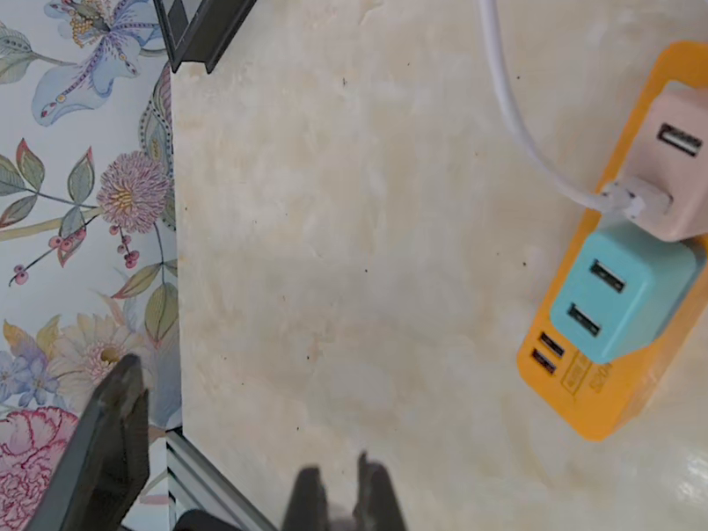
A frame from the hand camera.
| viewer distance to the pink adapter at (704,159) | 0.174 m |
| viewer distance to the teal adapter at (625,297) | 0.199 m |
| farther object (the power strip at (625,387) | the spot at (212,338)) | the spot at (212,338) |
